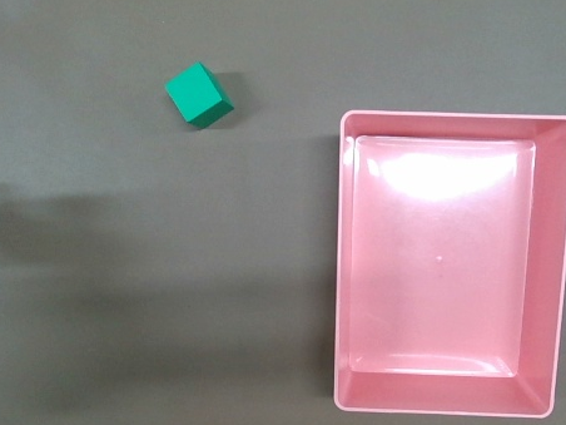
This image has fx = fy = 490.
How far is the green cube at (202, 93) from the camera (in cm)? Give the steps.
Actual size ≈ 5.3 cm
Opposite edges: (179, 109), (218, 83)
Apparent size = sqrt((218 - 179)^2 + (109 - 83)^2) = 47 px
Depth = focal length * actual size / apparent size = 490 * 5.3 / 47 = 55.3 cm
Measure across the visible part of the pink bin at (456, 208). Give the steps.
Actual size ≈ 32.6 cm
Opposite edges: (450, 413), (460, 114)
Apparent size = sqrt((460 - 450)^2 + (413 - 114)^2) = 299 px
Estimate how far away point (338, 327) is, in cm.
52.9
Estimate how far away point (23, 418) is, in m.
0.663
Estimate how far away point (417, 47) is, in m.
0.570
